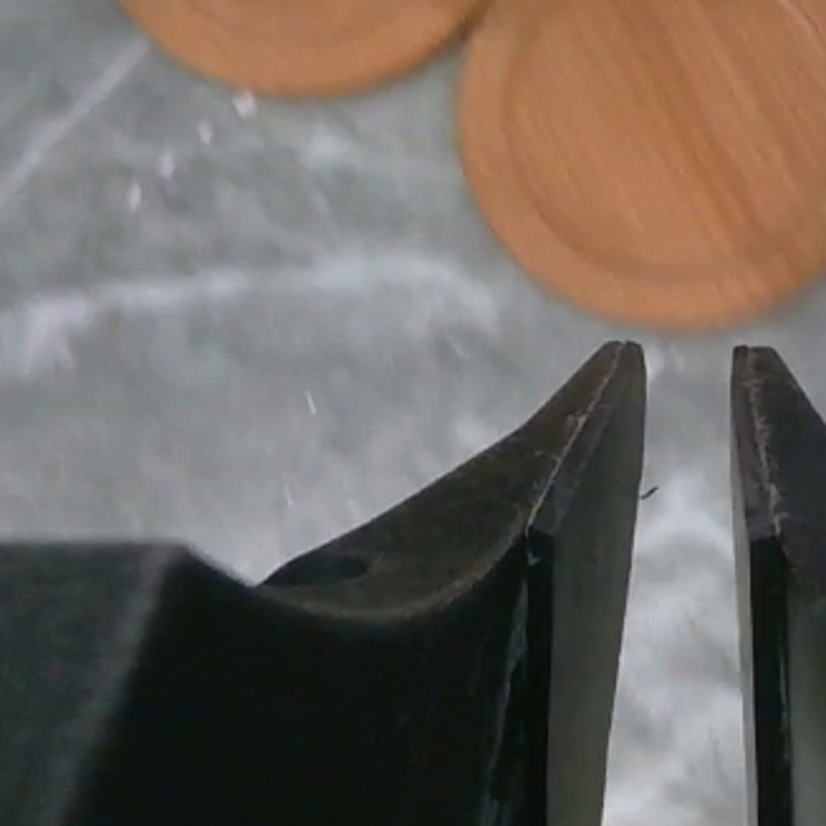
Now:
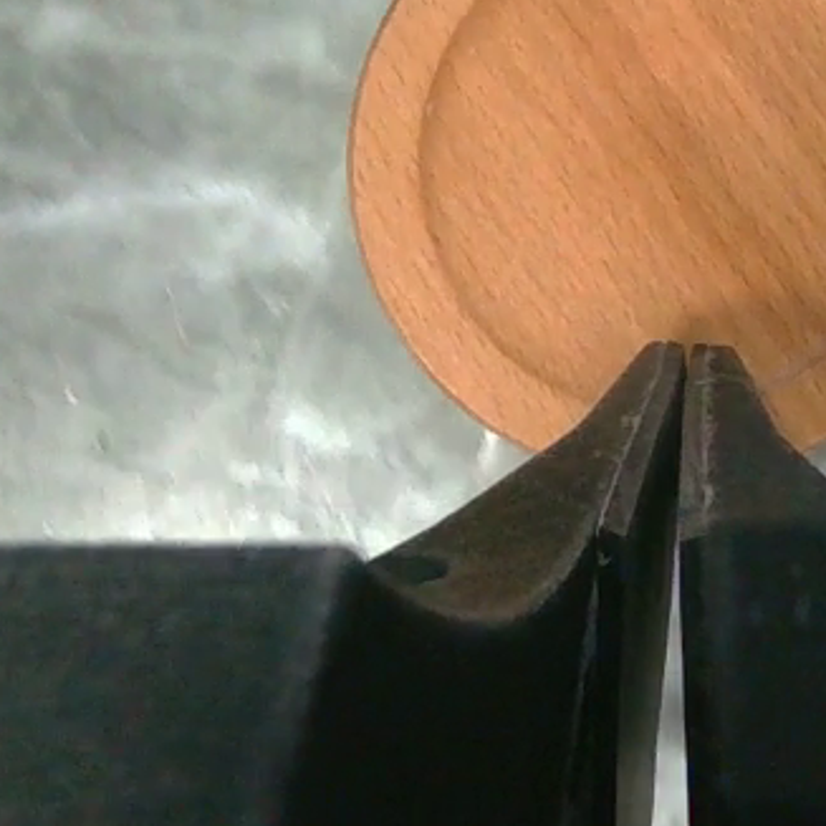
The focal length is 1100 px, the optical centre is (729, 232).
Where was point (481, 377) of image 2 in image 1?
hidden
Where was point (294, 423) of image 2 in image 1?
[465, 432]
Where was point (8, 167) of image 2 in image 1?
[282, 244]
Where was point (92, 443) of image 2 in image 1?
[323, 439]
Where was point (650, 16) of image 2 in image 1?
[732, 168]
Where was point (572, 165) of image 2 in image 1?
[673, 267]
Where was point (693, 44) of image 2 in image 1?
[760, 188]
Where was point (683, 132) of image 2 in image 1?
[750, 248]
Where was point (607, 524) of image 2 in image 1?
on the gripper
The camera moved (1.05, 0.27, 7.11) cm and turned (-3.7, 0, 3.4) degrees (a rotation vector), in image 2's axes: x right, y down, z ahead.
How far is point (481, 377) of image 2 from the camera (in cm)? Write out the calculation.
Match in image 1: hidden, so can't triangulate
Depth by eye ≈ 15.5 cm
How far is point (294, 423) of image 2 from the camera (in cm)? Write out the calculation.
Match in image 1: (465, 432)
Lens distortion: small
Corrected for the turn = (465, 432) rotated by (3.7, 0, -3.4) degrees = (478, 374)
Parallax in x = 478 - 294 = 184 px
Pixels from centre = 478 - 729 = -251 px
Depth = (focal length · move right - pixels from centre · move ahead) / parallax = (1100 · 1.05 - (-251) · 7.11) / 184 = (1155 - (-1784.61)) / 184 = 2939.61 / 184 = 16.0 cm
